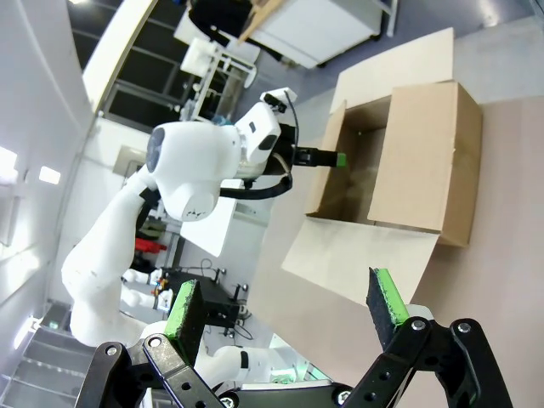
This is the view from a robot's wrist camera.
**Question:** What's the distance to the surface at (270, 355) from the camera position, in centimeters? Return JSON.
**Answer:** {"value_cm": 88.0}

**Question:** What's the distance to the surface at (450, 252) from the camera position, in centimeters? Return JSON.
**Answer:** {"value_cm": 45.7}

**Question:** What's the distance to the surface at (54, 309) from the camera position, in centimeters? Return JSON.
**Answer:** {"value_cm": 371.5}

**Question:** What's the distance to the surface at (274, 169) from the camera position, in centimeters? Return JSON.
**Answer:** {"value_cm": 50.2}

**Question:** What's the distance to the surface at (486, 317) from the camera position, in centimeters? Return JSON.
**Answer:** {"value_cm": 36.3}

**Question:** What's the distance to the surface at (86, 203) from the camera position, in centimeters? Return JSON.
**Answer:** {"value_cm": 417.3}

